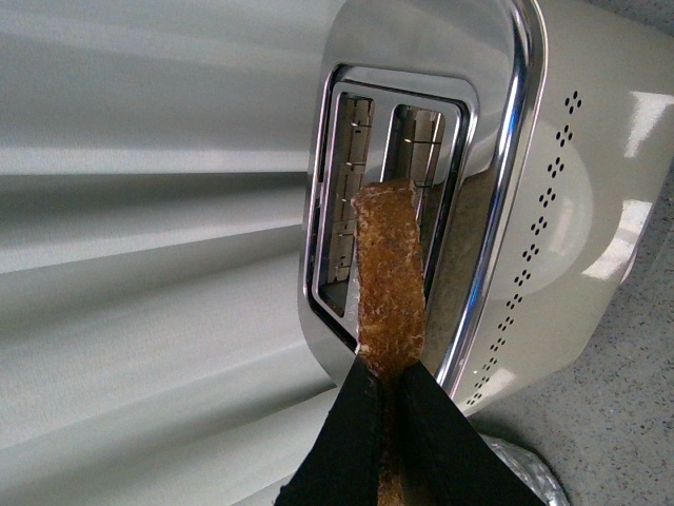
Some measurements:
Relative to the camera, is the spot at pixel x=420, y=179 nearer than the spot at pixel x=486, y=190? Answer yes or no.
No.
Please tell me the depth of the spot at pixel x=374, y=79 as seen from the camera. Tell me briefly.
About 22 centimeters.
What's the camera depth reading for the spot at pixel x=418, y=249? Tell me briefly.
Depth: 9 centimeters.
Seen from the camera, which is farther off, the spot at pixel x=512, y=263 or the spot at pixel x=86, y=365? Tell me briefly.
It's the spot at pixel x=86, y=365.
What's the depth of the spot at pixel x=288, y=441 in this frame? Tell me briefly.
46 centimeters.
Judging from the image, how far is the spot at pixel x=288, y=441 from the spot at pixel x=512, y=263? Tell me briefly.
Straight line: 36 centimeters.
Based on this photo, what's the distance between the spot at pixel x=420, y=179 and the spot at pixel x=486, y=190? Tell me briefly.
Somewhere around 4 centimeters.
